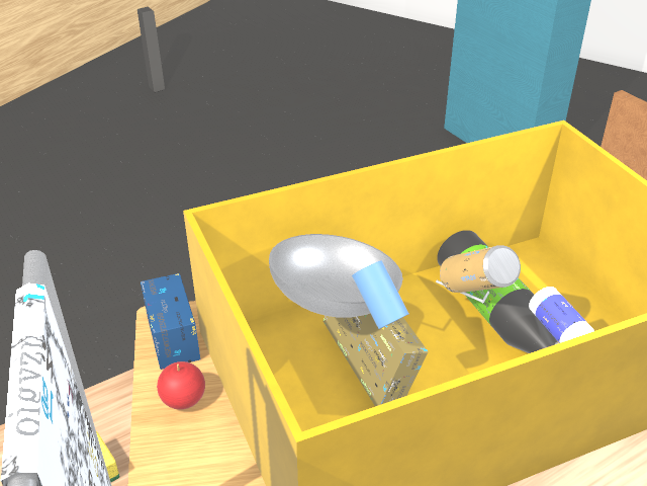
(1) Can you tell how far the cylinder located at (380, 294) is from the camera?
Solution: Depth: 91 cm.
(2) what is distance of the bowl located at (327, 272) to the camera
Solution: Around 108 cm.
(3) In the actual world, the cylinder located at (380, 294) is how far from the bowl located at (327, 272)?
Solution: It comes to 18 cm.
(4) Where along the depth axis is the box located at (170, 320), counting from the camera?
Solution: The box located at (170, 320) sits about 106 cm away.
